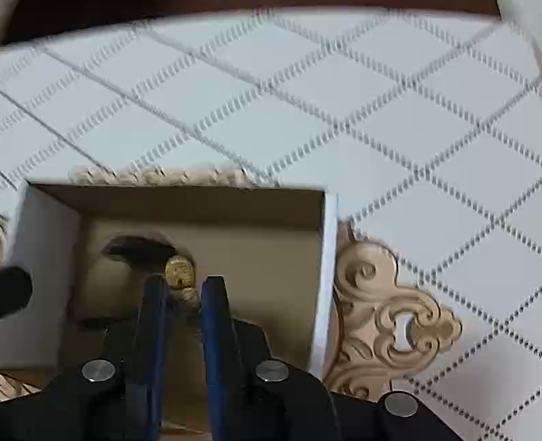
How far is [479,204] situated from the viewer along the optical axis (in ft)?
0.830

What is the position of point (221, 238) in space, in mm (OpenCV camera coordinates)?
(-31, 12, 264)

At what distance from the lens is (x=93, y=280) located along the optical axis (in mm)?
264

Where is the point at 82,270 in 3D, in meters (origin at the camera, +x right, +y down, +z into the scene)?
(-0.127, 0.037, 0.266)

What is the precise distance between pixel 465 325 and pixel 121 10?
3.244 ft

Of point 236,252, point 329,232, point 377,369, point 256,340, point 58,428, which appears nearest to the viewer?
point 58,428

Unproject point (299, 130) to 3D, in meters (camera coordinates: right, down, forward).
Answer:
(0.020, -0.059, 0.278)

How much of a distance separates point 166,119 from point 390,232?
0.575ft

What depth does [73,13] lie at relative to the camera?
0.903 metres

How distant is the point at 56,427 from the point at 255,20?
12.33 inches

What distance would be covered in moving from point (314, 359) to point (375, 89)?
191mm

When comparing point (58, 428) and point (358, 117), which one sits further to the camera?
point (358, 117)

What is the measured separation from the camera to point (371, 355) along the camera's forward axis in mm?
239

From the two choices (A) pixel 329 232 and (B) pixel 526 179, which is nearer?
(A) pixel 329 232

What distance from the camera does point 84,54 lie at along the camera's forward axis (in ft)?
1.043

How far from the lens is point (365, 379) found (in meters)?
0.236

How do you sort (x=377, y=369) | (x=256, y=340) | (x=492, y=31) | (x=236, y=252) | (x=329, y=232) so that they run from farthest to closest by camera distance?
(x=492, y=31), (x=236, y=252), (x=377, y=369), (x=329, y=232), (x=256, y=340)

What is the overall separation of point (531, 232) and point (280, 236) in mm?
173

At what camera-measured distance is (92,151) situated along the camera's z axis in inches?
11.50

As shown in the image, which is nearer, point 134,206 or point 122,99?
point 134,206

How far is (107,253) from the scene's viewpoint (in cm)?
26.5

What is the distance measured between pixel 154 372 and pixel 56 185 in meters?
0.170

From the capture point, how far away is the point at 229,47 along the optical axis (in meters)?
0.301
